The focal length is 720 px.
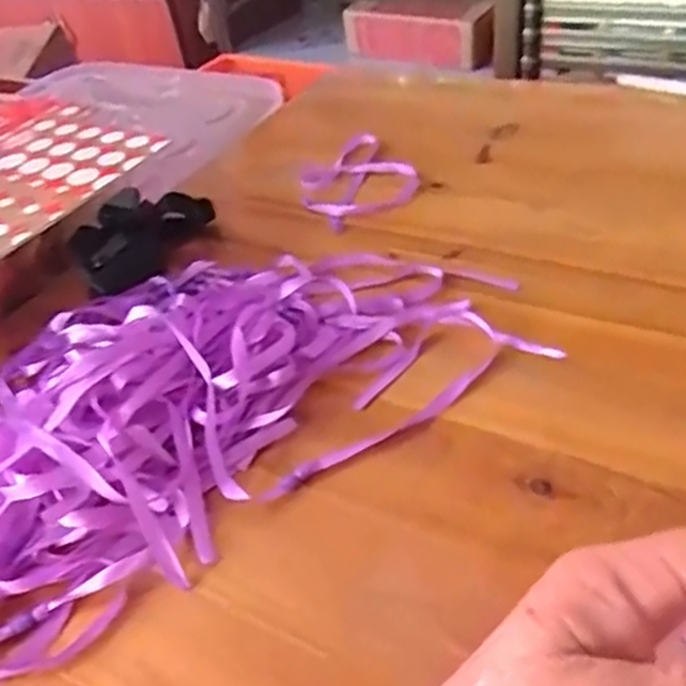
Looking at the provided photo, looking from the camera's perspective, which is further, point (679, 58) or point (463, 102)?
point (679, 58)

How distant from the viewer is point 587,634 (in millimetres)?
175

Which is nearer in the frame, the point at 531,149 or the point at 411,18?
the point at 531,149

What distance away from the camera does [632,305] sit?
0.52 m

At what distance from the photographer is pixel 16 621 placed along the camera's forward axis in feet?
1.28

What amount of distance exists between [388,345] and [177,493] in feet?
0.58

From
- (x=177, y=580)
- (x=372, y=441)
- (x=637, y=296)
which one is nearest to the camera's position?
(x=177, y=580)

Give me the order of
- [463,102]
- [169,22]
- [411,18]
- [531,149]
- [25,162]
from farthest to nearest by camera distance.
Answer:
[169,22]
[411,18]
[463,102]
[531,149]
[25,162]

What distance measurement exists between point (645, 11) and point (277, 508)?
1307 mm

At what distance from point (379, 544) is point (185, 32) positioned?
228.0cm

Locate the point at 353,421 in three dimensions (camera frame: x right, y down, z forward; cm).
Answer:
(0.7, 5.1, 46.4)

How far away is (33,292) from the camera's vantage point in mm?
648

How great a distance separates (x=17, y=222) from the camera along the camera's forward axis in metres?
0.54

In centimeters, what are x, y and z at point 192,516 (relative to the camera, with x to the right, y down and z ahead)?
(-8.8, 10.2, 42.4)

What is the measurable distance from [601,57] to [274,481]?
1.32 m

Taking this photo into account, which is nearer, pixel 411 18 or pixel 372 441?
pixel 372 441

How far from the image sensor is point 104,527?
417 mm

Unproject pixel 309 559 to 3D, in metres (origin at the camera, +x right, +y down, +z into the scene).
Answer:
(-0.019, 0.122, 0.407)

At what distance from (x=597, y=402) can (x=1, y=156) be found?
0.54 metres

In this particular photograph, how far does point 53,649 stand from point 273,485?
143mm

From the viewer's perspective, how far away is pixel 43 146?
64.0cm

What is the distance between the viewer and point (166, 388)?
46.9cm

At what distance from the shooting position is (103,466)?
0.43m
